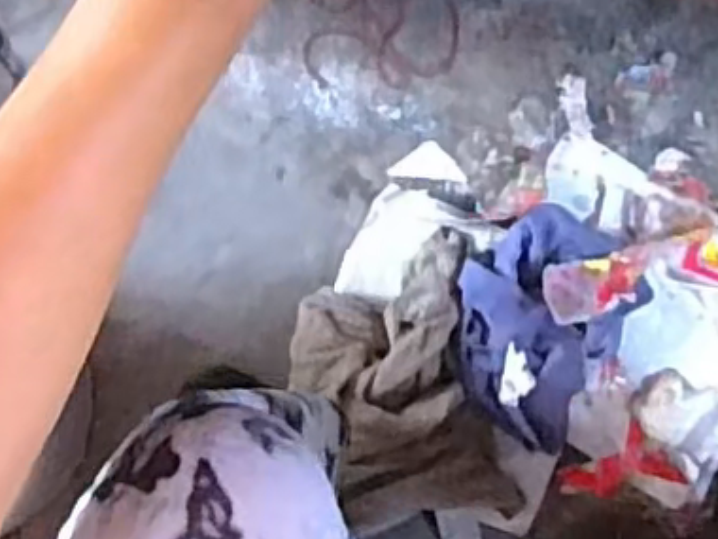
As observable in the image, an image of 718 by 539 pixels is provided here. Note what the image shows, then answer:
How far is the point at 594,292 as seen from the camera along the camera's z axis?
776mm

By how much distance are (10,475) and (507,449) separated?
0.512 m

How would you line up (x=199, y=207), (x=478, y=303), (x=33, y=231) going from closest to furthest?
1. (x=33, y=231)
2. (x=478, y=303)
3. (x=199, y=207)

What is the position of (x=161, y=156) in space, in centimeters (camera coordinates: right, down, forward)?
(-7.0, -4.0, 38.9)

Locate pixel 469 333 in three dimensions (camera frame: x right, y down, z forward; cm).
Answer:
(8.0, 4.7, 80.2)

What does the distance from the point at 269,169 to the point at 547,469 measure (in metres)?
0.314

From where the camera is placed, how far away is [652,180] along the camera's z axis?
80.6 cm

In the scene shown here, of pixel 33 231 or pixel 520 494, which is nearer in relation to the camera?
pixel 33 231

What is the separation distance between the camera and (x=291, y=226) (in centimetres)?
86.2

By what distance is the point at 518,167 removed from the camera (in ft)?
2.732

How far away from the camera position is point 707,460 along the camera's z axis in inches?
32.02

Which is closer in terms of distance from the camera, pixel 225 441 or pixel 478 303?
pixel 225 441

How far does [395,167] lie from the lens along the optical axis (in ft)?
2.792

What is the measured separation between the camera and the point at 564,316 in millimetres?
768

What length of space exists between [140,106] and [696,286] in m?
0.541

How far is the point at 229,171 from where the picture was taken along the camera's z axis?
871mm

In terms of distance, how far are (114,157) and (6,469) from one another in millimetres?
112

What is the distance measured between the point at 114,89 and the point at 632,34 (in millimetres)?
545

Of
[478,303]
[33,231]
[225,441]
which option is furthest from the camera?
[478,303]

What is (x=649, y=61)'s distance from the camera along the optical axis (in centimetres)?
82.2

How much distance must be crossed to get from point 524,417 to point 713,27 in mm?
318

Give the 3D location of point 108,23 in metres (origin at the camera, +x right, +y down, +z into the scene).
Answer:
(-0.086, -0.084, 0.373)

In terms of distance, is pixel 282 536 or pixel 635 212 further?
pixel 635 212
